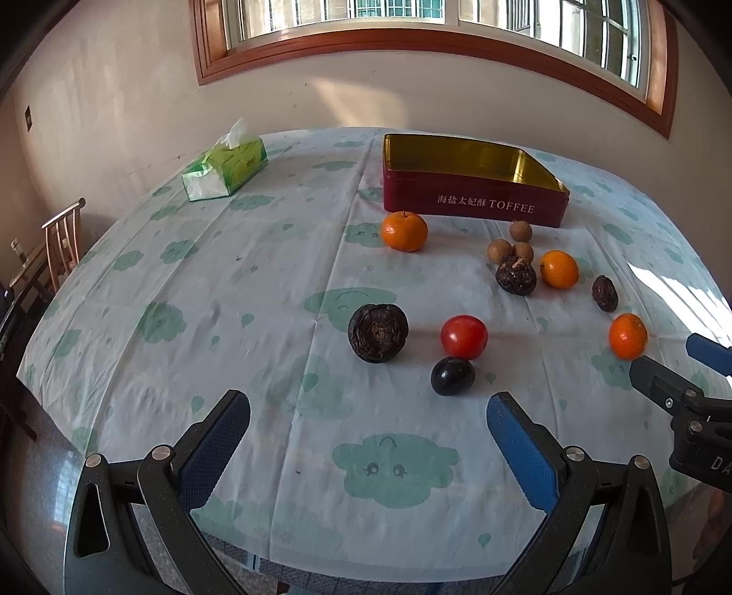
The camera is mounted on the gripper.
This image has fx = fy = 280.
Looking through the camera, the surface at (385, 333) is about 17 cm away.
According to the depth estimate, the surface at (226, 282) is 24 cm from the camera.
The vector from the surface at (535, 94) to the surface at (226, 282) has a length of 84 cm.
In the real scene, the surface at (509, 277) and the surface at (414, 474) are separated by 17 cm, point to point.
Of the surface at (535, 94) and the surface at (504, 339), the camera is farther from the surface at (535, 94).
